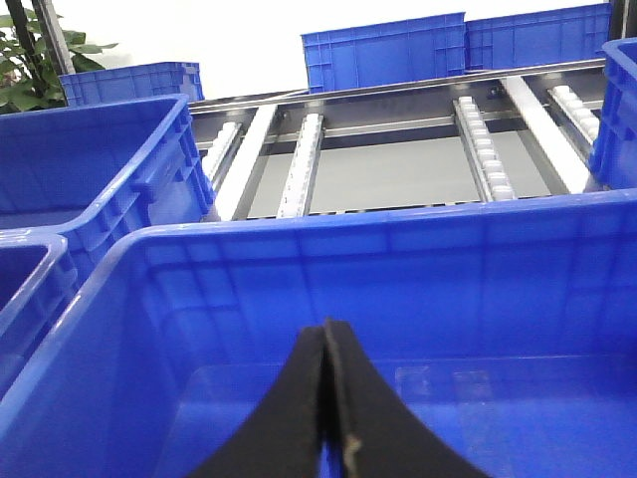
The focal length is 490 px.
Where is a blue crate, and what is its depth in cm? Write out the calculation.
Pixel: (421, 49)
Edges: (306, 64), (463, 43)
Apparent size = sqrt((463 - 306)^2 + (64 - 43)^2) = 158 px
True size: about 42.6 cm
Depth = focal length * true size / apparent size = 490 * 42.6 / 158 = 132.1 cm
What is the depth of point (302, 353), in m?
0.10
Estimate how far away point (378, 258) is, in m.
0.38
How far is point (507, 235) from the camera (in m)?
0.36
